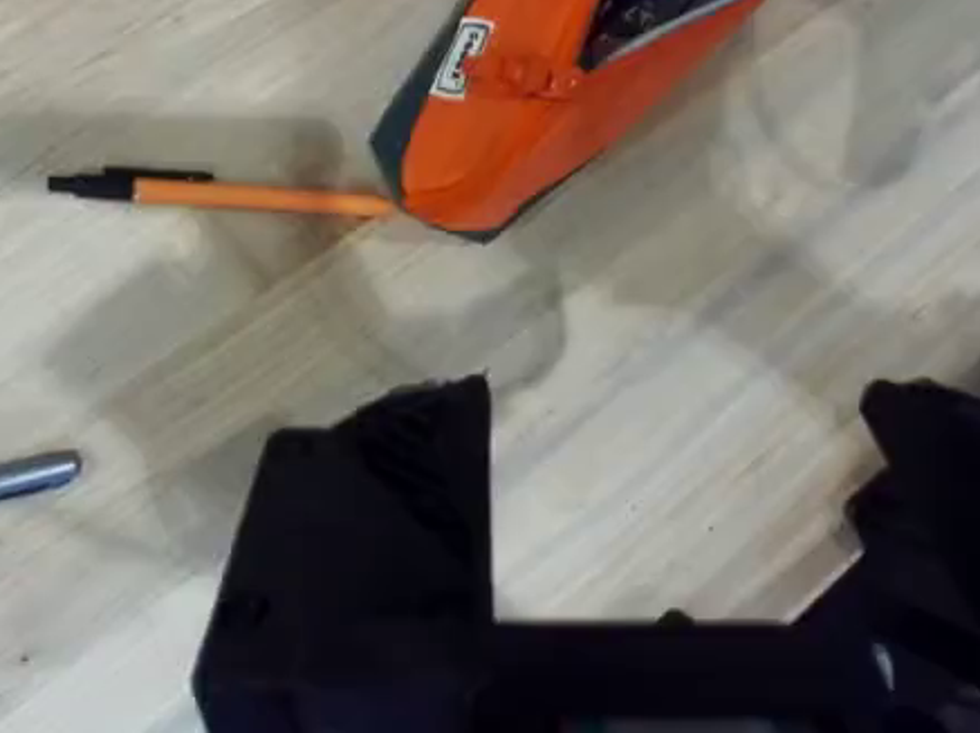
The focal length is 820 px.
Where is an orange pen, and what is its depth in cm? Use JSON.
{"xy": [158, 187], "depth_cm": 35.0}
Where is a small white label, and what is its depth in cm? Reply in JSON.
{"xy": [472, 36], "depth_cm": 35.8}
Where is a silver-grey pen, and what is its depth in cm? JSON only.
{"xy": [23, 476], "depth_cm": 34.3}
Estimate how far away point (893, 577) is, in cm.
53.9
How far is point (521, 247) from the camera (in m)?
0.423
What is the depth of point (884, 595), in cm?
55.1
